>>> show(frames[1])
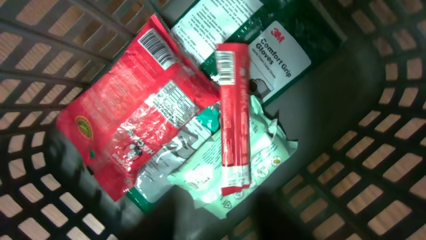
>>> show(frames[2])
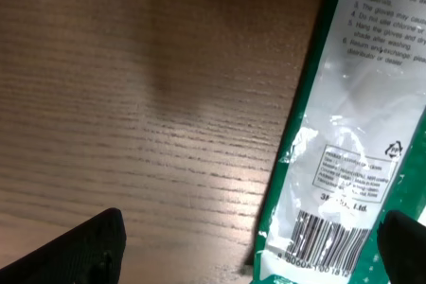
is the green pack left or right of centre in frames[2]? right
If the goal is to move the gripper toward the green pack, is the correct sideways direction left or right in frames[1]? right
